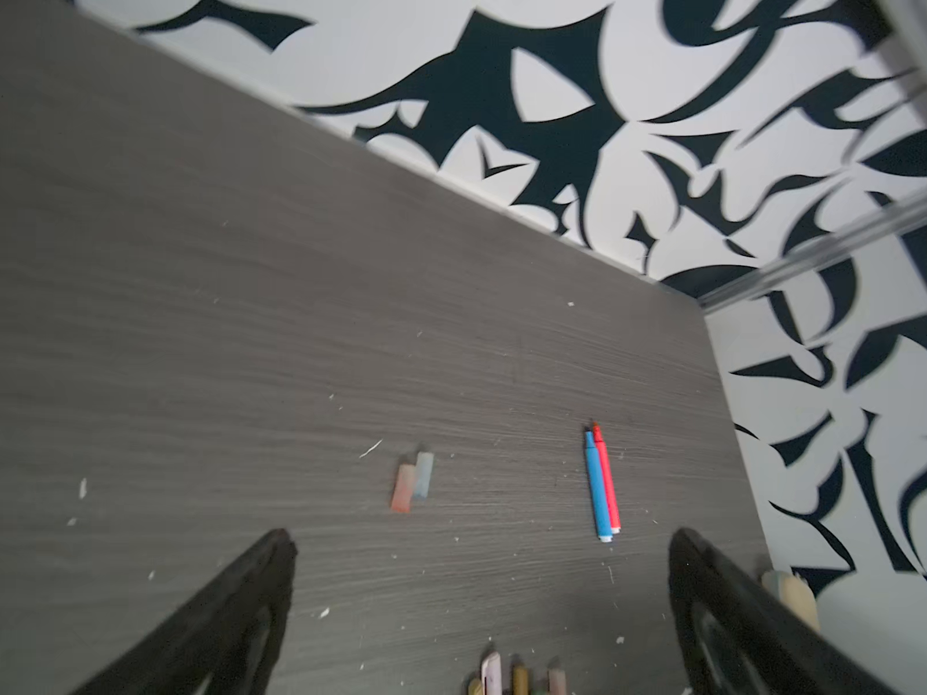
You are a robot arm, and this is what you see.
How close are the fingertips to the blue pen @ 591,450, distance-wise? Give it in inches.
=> about 16.8 inches
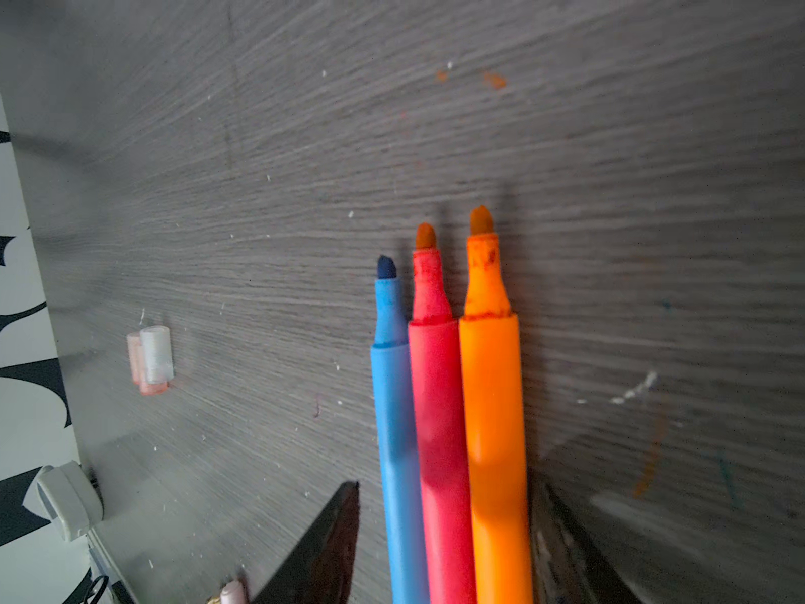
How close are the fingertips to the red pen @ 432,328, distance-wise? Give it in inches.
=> about 1.8 inches
